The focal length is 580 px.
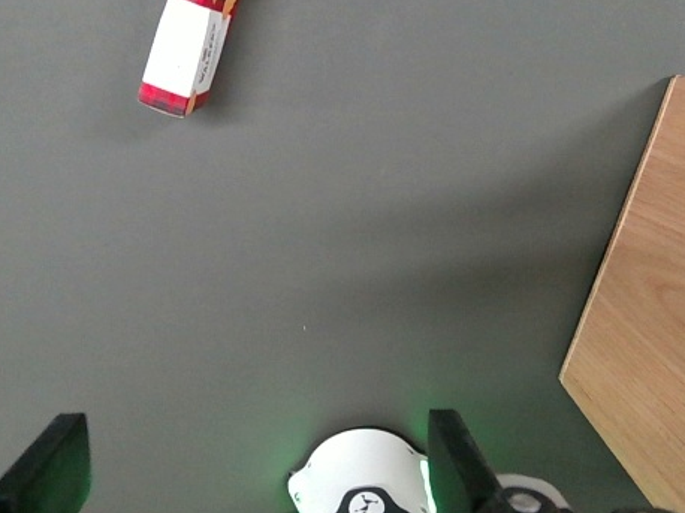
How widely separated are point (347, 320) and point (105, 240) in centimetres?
28.1

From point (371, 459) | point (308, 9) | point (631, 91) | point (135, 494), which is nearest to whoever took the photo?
point (308, 9)

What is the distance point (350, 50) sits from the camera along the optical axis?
55.4 centimetres

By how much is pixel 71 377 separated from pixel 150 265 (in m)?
0.180

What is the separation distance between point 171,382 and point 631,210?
53.6cm

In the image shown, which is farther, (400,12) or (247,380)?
(247,380)

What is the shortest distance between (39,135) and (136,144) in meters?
0.100

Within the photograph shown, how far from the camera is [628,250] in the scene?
0.601 m

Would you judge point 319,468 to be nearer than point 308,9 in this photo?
No

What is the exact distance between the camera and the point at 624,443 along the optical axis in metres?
0.561

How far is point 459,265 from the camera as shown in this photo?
644mm

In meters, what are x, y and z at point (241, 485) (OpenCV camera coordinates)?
(-0.129, 0.289, 0.739)

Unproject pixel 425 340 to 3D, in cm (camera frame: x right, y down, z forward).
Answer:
(9.3, 9.5, 67.6)

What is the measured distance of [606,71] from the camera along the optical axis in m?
0.576

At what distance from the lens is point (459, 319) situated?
66.9 cm

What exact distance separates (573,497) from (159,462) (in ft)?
1.721

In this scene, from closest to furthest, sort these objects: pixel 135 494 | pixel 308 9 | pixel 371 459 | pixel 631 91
1. pixel 308 9
2. pixel 631 91
3. pixel 371 459
4. pixel 135 494

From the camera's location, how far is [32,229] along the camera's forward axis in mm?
601

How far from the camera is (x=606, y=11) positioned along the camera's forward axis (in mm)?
555

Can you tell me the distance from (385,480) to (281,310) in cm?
22.0

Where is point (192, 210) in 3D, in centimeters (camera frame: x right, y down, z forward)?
(-16.0, -4.9, 60.3)

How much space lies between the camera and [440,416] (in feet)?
0.494
